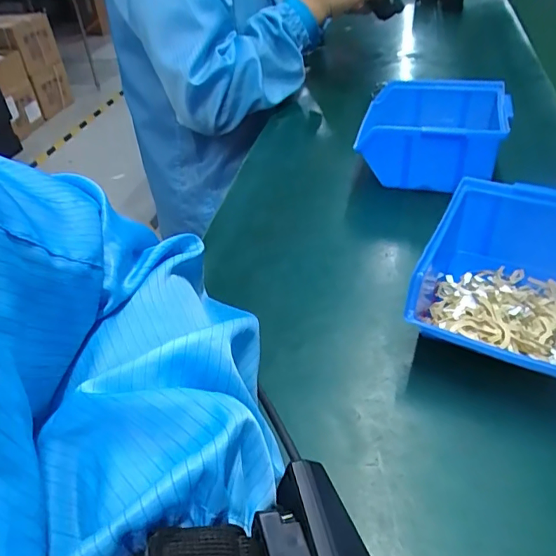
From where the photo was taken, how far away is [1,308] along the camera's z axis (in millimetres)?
189

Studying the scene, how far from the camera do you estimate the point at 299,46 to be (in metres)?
0.564

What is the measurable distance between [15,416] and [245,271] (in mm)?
246

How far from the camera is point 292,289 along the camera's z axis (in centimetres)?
36.9

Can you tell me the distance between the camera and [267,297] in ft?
1.212

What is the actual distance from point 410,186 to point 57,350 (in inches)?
13.56

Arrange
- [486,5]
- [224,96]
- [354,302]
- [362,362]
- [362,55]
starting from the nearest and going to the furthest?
[362,362], [354,302], [224,96], [362,55], [486,5]

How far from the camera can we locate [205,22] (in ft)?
1.534

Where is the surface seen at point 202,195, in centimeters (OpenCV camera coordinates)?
(-11.5, -12.6, 74.1)

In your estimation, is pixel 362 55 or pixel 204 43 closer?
pixel 204 43

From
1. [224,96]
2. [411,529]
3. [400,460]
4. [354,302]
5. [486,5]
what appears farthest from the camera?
[486,5]

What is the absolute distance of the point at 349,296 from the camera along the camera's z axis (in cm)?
36.0

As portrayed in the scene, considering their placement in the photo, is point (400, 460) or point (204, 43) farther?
point (204, 43)

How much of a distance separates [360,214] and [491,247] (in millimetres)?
122

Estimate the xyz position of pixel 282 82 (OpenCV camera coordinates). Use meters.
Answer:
(0.006, -0.228, 0.562)

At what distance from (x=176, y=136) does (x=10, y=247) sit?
50.0 centimetres

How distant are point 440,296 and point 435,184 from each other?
0.471ft

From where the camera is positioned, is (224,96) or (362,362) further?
(224,96)

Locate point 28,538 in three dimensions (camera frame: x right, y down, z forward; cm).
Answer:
(-8.7, 9.1, 16.7)

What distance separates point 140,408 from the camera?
0.623ft

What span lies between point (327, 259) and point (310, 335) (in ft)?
0.248

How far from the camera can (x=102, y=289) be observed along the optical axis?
241 millimetres

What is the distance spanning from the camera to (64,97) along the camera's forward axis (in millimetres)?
1544
